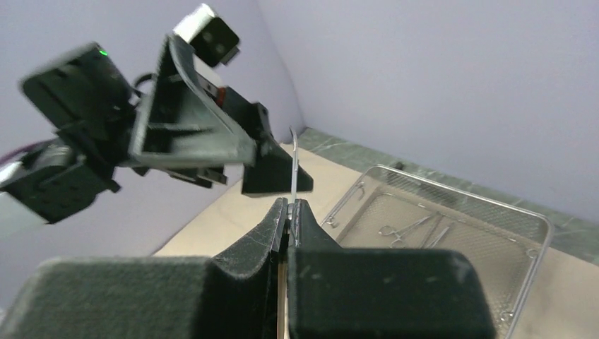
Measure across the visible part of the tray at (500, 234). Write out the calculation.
True size: about 34.8 cm
Edges: (357, 180), (530, 282)
Size in the image = sqrt((530 - 357)^2 + (282 - 180)^2) = 201 px
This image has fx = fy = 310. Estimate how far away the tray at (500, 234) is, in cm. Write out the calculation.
Distance = focal length * true size / size in the image = 310 * 34.8 / 201 = 53.7 cm
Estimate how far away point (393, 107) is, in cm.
70.3
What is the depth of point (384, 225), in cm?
65.2
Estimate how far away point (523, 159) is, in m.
0.55
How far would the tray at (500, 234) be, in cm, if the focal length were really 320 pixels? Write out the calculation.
Distance = focal length * true size / size in the image = 320 * 34.8 / 201 = 55.4 cm
